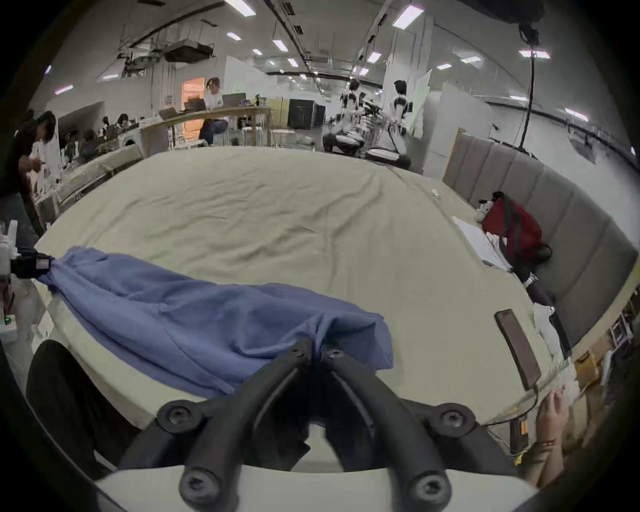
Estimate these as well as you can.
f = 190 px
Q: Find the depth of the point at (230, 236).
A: The point at (230, 236) sits about 30.9 cm away.
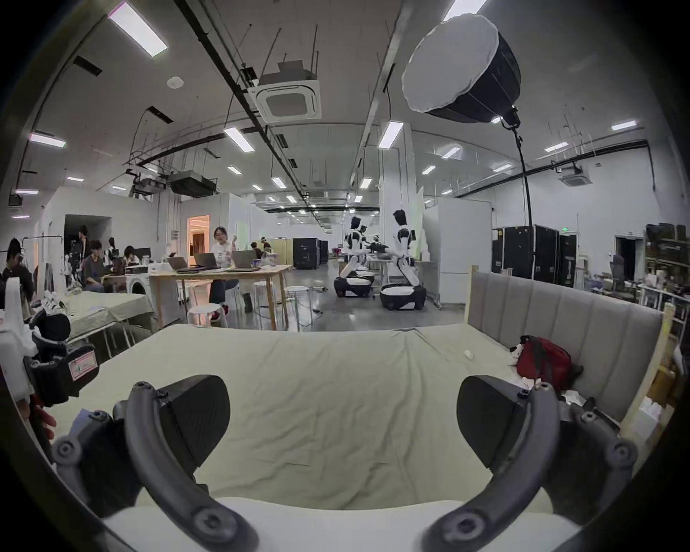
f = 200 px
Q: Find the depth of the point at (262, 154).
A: The point at (262, 154) sits about 644.8 cm away.
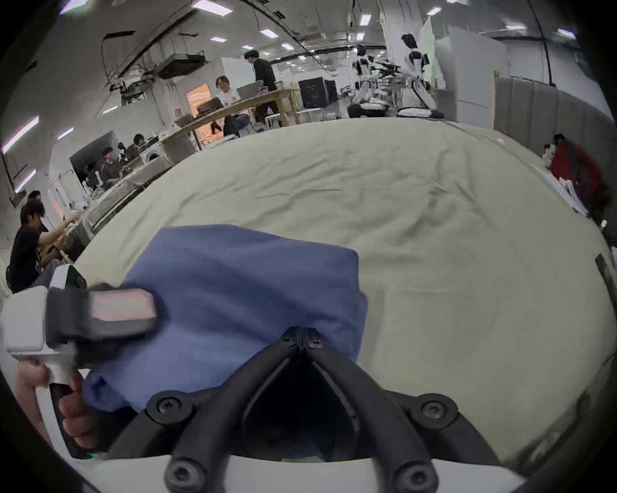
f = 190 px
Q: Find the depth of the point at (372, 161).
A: The point at (372, 161) sits about 34.9 cm away.
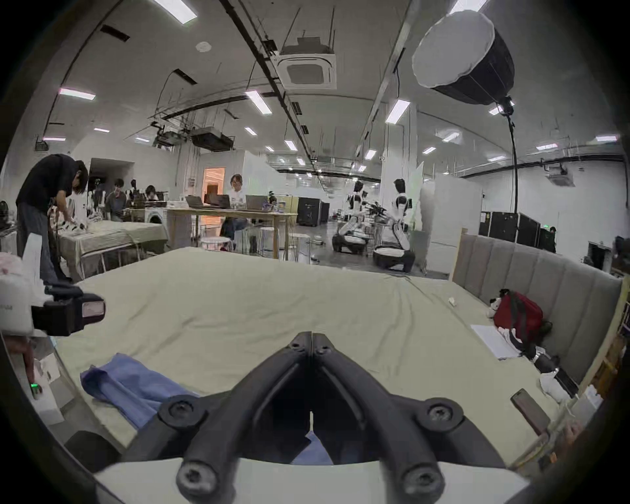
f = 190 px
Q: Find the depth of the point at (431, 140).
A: The point at (431, 140) sits about 572.7 cm away.
